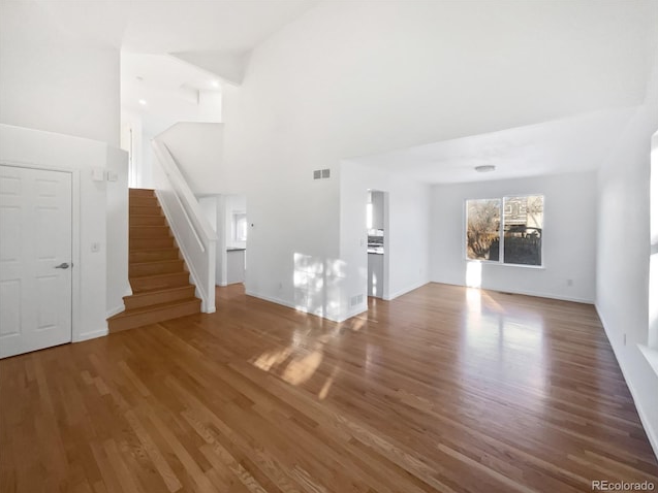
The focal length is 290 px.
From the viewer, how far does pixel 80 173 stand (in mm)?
3584

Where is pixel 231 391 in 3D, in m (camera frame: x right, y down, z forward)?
(-0.87, 1.31, 2.59)

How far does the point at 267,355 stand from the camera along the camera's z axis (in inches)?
131

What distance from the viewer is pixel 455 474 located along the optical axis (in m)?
1.73

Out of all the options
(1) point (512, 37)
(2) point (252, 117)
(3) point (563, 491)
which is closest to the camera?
(3) point (563, 491)

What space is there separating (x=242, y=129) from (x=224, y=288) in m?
3.63

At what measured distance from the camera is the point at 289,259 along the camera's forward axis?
5241 millimetres

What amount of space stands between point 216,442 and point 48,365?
2441mm

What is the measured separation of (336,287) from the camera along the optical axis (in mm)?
4563

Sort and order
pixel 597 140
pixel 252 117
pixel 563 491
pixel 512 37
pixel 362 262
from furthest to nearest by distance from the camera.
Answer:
pixel 252 117 > pixel 362 262 > pixel 597 140 > pixel 512 37 > pixel 563 491

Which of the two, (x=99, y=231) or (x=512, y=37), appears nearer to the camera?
(x=512, y=37)

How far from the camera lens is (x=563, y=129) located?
299 cm

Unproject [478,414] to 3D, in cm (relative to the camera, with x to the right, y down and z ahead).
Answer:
(120, 135, 231)

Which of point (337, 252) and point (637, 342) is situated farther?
point (337, 252)

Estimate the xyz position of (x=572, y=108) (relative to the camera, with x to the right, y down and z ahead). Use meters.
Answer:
(2.19, -1.24, 2.59)

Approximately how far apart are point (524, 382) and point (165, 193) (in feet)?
23.1

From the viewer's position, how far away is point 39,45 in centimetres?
361

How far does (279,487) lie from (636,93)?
12.9 ft

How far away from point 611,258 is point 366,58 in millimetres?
4072

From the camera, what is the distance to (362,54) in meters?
3.94

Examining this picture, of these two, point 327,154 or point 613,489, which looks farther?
point 327,154

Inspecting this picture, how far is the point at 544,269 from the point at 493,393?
450cm

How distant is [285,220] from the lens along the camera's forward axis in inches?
207
